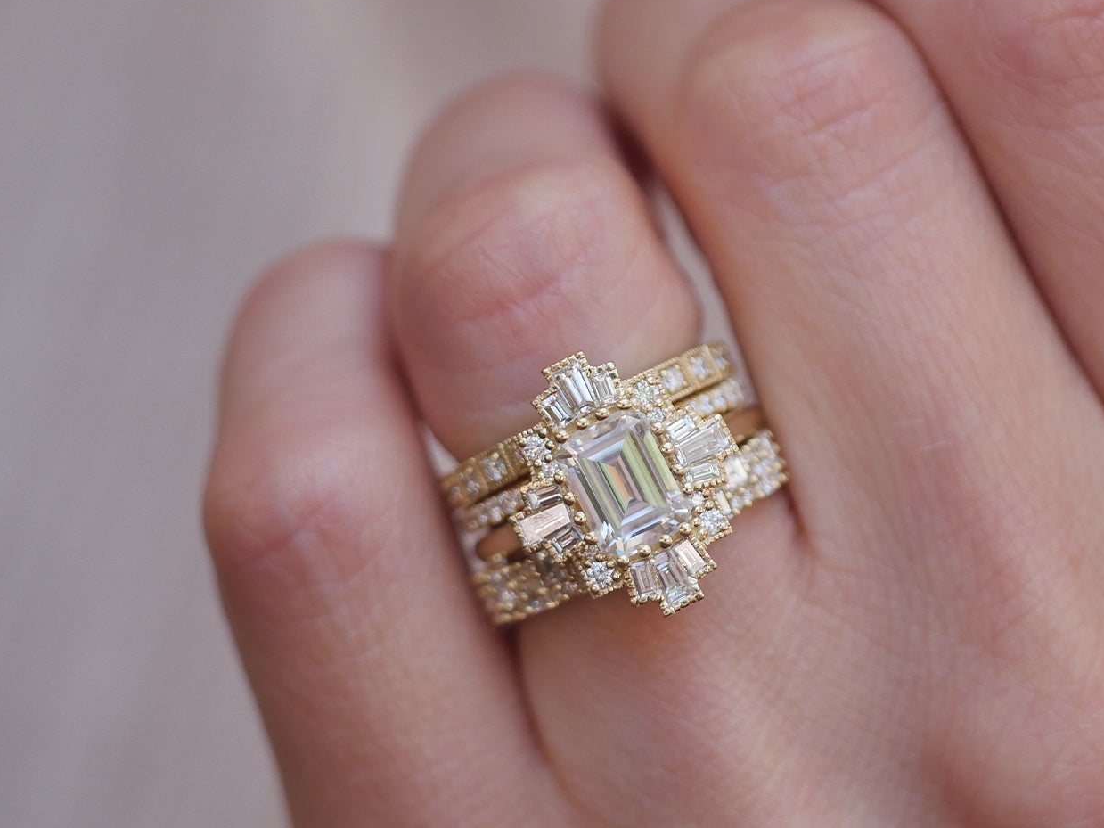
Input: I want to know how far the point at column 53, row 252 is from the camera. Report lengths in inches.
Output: 6.0
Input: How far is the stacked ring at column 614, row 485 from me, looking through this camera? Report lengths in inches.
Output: 4.3
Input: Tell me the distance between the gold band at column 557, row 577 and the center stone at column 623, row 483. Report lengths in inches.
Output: 0.3
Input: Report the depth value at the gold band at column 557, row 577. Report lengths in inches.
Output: 4.4
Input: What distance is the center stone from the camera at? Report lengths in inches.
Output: 4.3
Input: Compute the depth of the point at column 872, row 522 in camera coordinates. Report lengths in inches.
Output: 4.4
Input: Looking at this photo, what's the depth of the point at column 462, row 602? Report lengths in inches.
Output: 4.6
